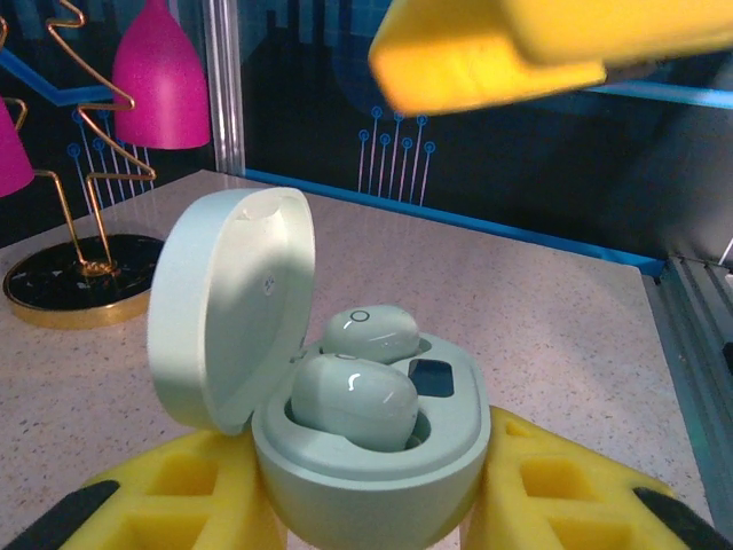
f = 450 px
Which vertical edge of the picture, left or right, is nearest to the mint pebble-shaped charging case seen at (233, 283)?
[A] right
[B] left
B
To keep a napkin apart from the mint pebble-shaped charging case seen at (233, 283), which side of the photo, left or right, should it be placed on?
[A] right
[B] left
A
